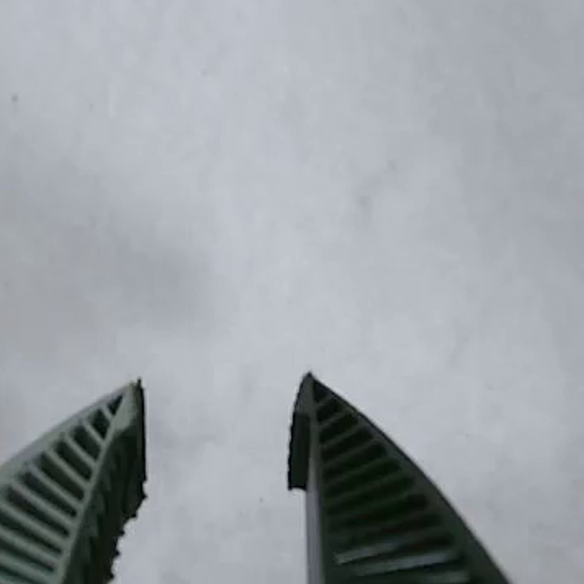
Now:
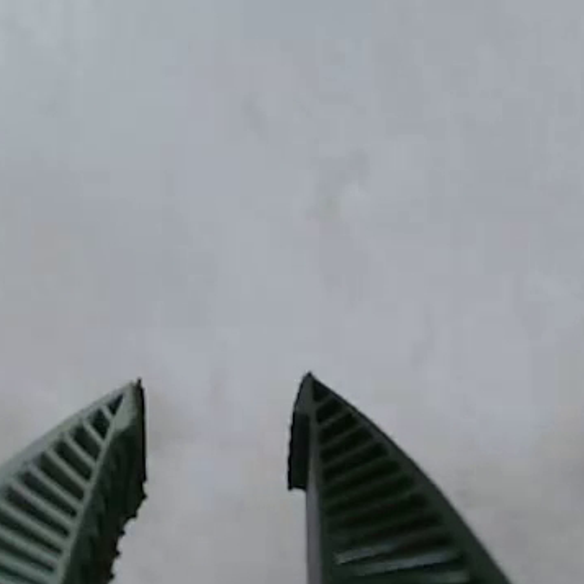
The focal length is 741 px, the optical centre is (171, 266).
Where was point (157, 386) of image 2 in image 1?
[161, 387]
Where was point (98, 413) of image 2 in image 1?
on the gripper
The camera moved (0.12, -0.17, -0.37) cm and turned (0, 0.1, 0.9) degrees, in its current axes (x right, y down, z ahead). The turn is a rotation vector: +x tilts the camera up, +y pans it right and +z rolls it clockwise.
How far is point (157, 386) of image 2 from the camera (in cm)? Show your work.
In image 1: (161, 387)
Lens distortion: small
Without the rotation = (161, 387) rotated by (0, -0.1, -0.9) degrees = (162, 387)
Parallax in x = 162 - 157 = 5 px, too small to triangulate
Estimated depth ≈ 14.3 cm
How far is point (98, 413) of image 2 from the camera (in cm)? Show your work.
In image 1: it moves with the camera, so can't triangulate
Estimated depth ≈ 11.5 cm
